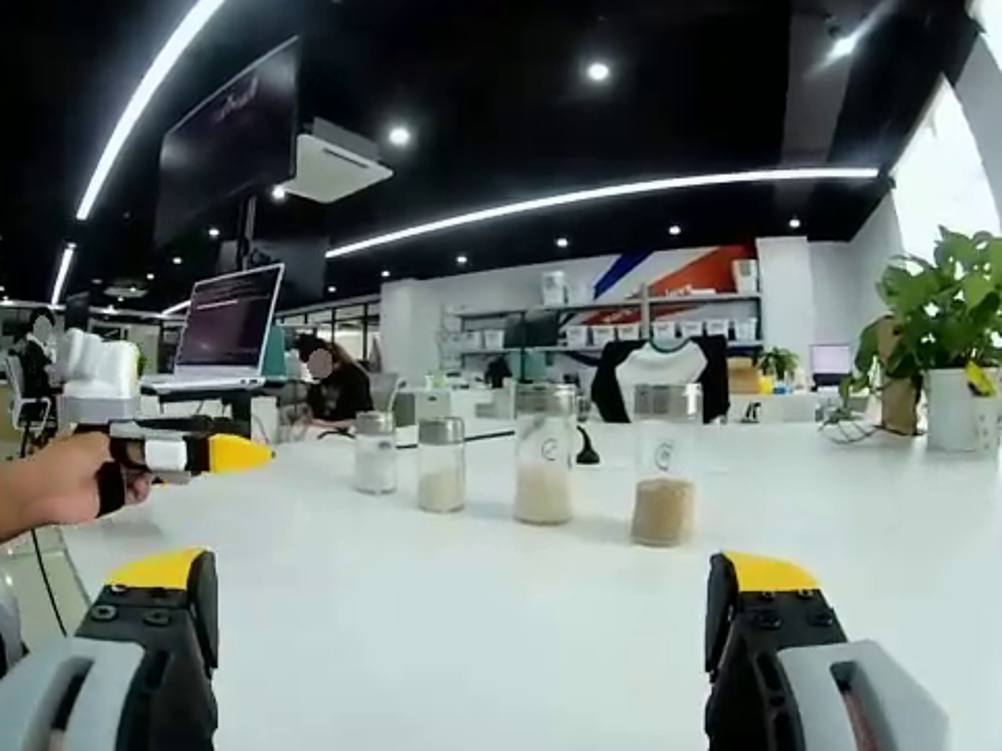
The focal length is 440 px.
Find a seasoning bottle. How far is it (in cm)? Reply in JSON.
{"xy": [546, 405], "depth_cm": 35.4}
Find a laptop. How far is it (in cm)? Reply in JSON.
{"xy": [229, 320], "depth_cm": 85.4}
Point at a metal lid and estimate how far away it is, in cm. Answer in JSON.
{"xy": [654, 399], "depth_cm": 29.4}
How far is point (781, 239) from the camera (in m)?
3.947
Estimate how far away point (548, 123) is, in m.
3.189
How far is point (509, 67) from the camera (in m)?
2.523
